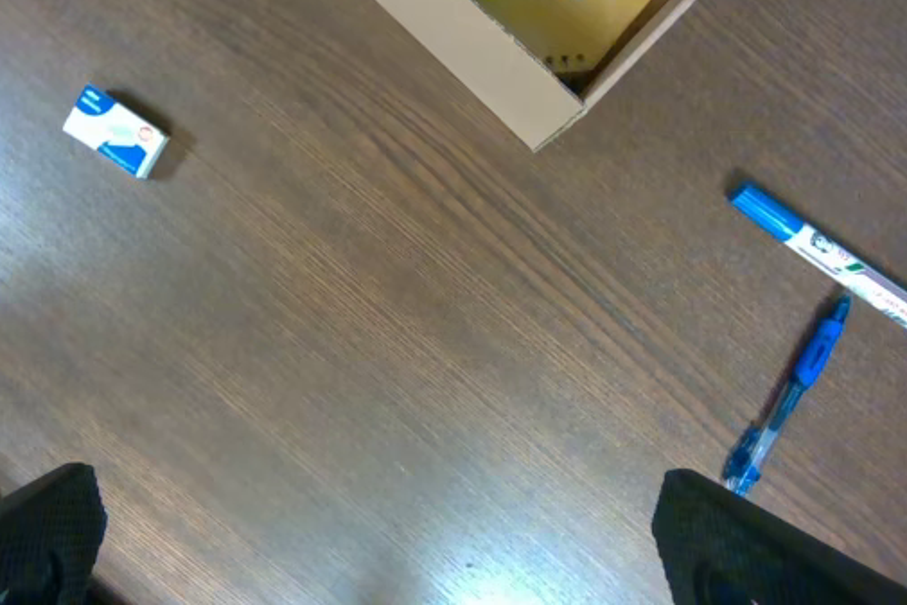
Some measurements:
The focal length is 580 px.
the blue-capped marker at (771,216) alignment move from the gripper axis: Right by 214 mm, down by 29 mm
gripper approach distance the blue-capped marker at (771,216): 235 mm
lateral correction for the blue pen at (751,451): Right
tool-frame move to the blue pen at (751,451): Right by 214 mm, down by 159 mm, forward by 194 mm
